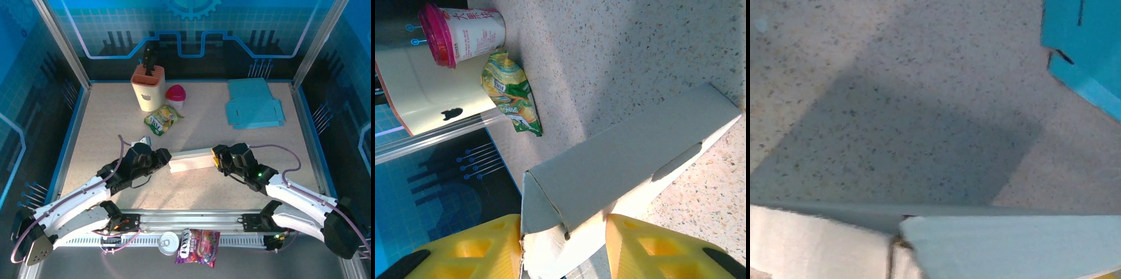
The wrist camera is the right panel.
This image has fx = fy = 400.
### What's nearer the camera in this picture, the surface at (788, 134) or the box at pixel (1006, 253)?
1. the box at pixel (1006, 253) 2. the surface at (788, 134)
1

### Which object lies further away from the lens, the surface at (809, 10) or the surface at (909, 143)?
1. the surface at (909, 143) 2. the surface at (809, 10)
1

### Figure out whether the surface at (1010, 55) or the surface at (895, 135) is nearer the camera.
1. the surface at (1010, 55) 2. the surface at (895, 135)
2

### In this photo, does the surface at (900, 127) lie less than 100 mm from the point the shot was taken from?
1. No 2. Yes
1

